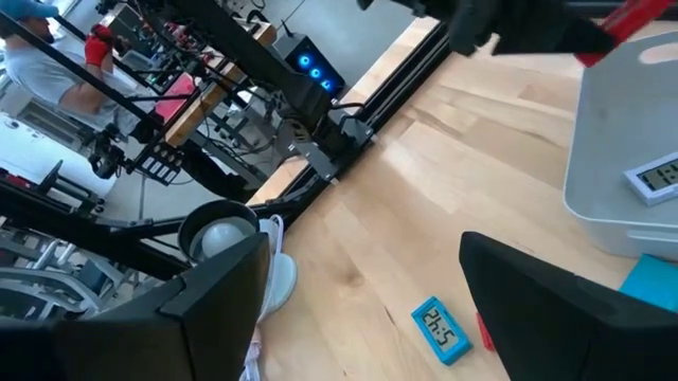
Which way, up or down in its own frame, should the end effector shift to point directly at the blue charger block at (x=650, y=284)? It's down in the gripper's frame.
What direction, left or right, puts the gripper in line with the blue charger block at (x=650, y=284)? Right for the blue charger block at (x=650, y=284).
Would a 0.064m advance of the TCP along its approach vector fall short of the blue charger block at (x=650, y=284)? Yes.
